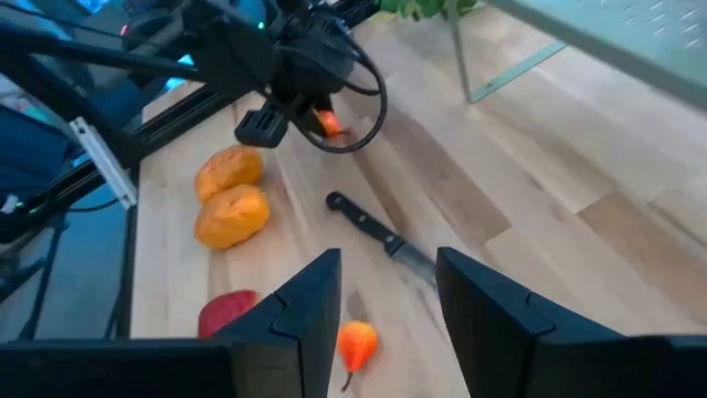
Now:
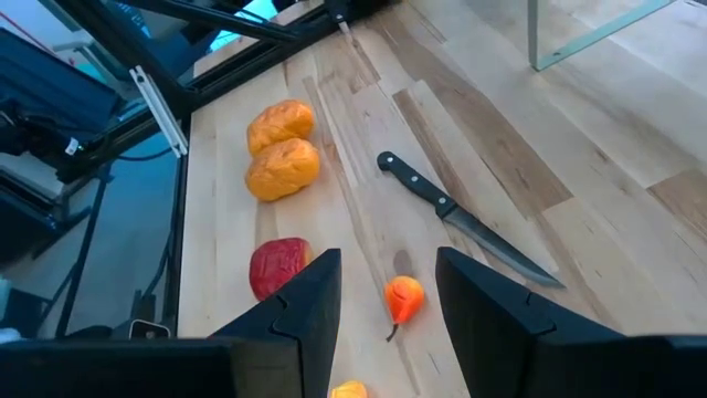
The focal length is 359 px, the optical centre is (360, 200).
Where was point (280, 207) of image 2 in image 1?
[232, 255]
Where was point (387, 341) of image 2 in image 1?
[342, 391]
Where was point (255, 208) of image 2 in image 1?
[207, 258]
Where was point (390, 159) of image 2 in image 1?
[338, 200]
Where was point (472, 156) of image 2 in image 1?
[416, 191]
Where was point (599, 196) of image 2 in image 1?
[535, 223]
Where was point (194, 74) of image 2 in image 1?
[143, 120]
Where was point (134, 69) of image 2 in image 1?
[74, 121]
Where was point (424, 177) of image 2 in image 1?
[372, 216]
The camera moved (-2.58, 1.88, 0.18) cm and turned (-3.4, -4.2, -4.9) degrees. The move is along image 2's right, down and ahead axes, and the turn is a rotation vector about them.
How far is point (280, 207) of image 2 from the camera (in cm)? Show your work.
In image 1: (232, 255)
Lens distortion: small
Corrected for the turn = (232, 255) rotated by (3.4, 4.2, 4.9) degrees = (258, 223)
Parallax in x = 258 - 280 = -22 px
Pixels from centre = 258 - 360 = -102 px
Depth = (focal length × move right - pixels from centre × move ahead) / parallax = (359 × (-2.58) - (-102) × 0.18) / (-22) = (-926.22 - (-18.36)) / (-22) = -907.86 / (-22) = 41.3 cm
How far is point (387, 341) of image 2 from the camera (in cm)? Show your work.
In image 1: (342, 391)
Lens distortion: small
Corrected for the turn = (342, 391) rotated by (3.4, 4.2, 4.9) degrees = (354, 363)
Parallax in x = 354 - 387 = -33 px
Pixels from centre = 354 - 360 = -6 px
Depth = (focal length × move right - pixels from centre × move ahead) / parallax = (359 × (-2.58) - (-6) × 0.18) / (-33) = (-926.22 - (-1.08)) / (-33) = -925.14 / (-33) = 28.0 cm
